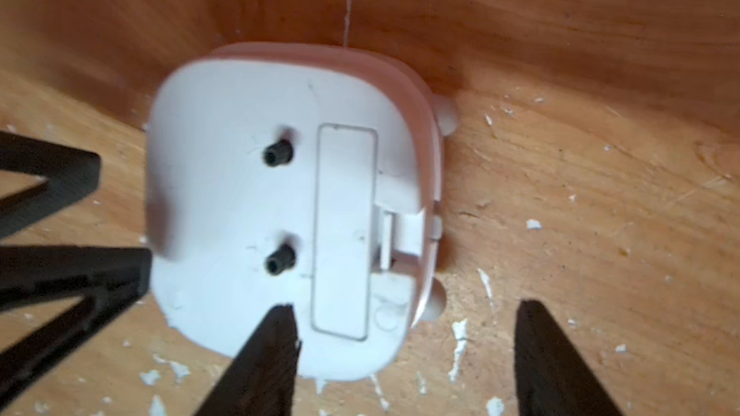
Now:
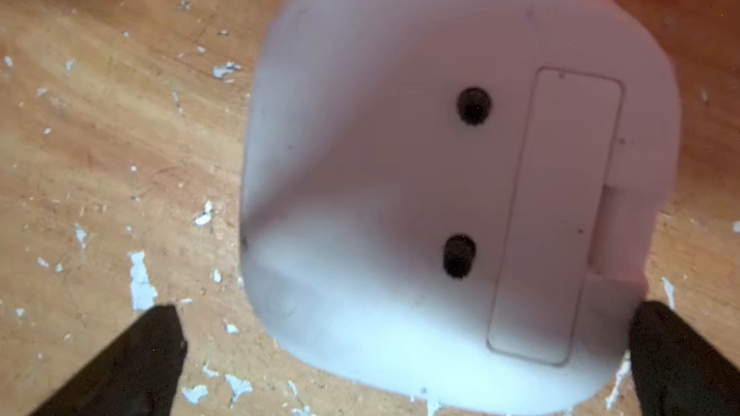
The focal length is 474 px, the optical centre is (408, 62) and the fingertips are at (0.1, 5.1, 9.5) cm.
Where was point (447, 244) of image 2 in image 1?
[277, 253]
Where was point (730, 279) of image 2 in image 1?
[530, 268]
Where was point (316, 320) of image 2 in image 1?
[199, 312]
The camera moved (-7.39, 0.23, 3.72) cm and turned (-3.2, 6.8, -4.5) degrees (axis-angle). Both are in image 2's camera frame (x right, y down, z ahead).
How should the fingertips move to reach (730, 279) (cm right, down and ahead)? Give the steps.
Same point in image 1: (530, 268)
Lens distortion: small
With the camera's turn undone = (530, 268) rotated by (3.2, -6.8, 4.5) degrees = (455, 240)
Disparity in x = 455 - 730 = -275 px
Pixels from centre = 455 - 408 = 47 px
Depth = (focal length * move right - pixels from centre * move ahead) / disparity = (474 * (-7.39) - 47 * 3.72) / (-275) = (-3502.86 - 174.84) / (-275) = -3677.7 / (-275) = 13.4 cm
Right of the camera ≈ 9.1 cm
Down from the camera ≈ 5.7 cm
From the fingertips = (right, down, depth) - fingertips = (9.1, 5.7, 13.4) - (0.1, 5.1, 9.5) = (9.0, 0.6, 3.9) cm
Between the fingers? no
